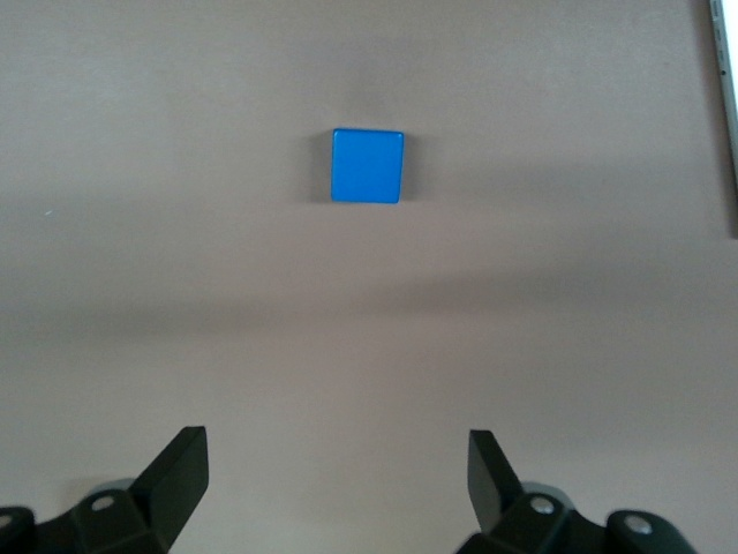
Pixel (541, 439) and the blue block at (369, 166) sit about 33.6 cm from each other.
The blue block at (369, 166) has a depth from the camera of 31.2 cm.
Along the camera's viewing axis, pixel (541, 439) is 45.9 cm out.
The scene depth at pixel (197, 95) is 33.7 cm.
Seen from the camera, pixel (408, 394) lies at a depth of 43.4 cm.
In camera coordinates, pixel (674, 197) has a depth of 37.9 cm.
Taking depth into account, pixel (258, 124) and pixel (197, 95) are 4.9 cm apart.
From the lens, pixel (62, 302) is about 38.8 cm away.
